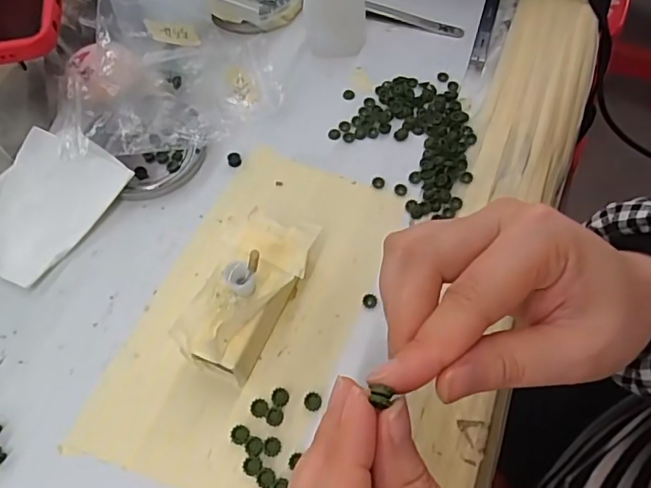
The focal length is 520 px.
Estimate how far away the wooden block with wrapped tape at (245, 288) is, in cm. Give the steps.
Edge pixels: (281, 223), (201, 366)
Real span ≈ 8.6 cm
Span in the image = √((281 - 201)² + (366 - 223)²) = 164 px
Depth = focal length × real span / span in the image = 520 × 8.6 / 164 = 27.3 cm
